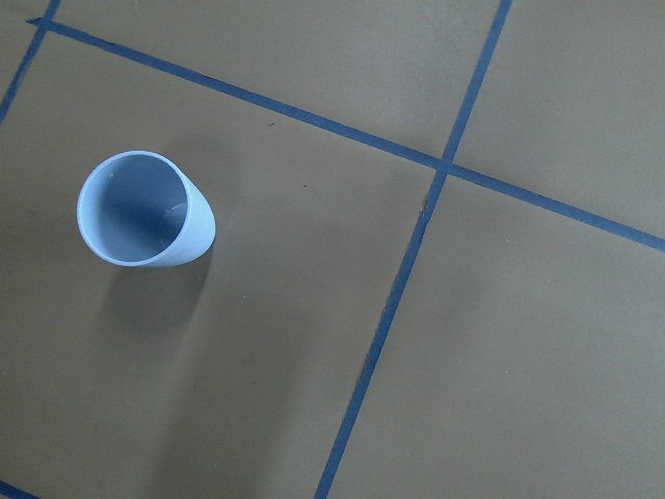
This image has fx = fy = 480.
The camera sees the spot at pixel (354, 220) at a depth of 42.2 cm.
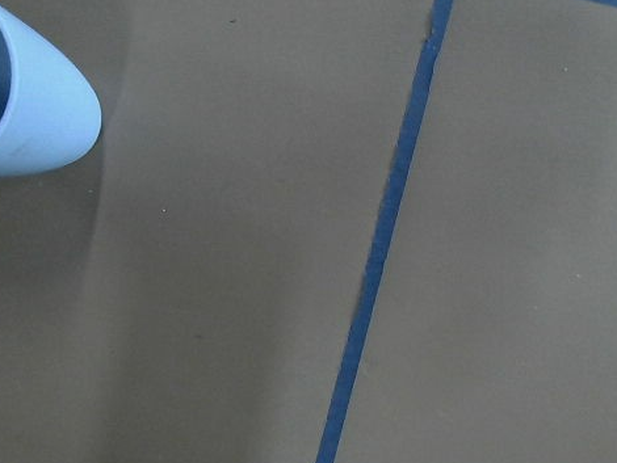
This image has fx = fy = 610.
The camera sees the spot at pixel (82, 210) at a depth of 34.9 cm.
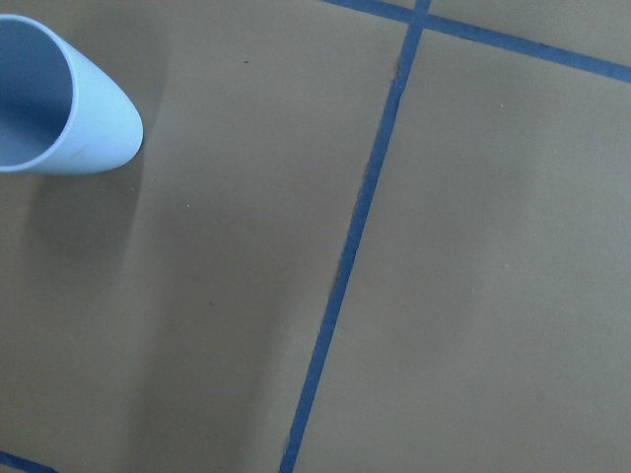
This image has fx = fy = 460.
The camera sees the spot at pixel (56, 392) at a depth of 34.1 cm.
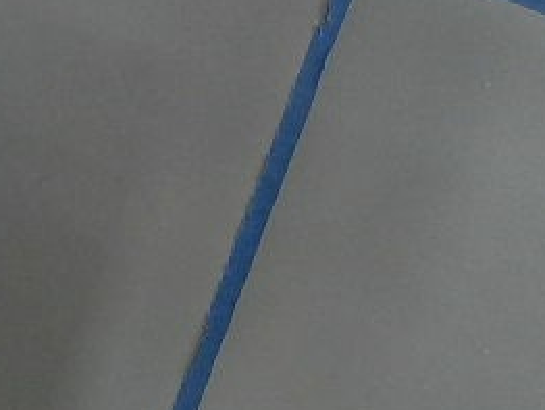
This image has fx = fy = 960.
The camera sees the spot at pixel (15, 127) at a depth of 40.6 cm.
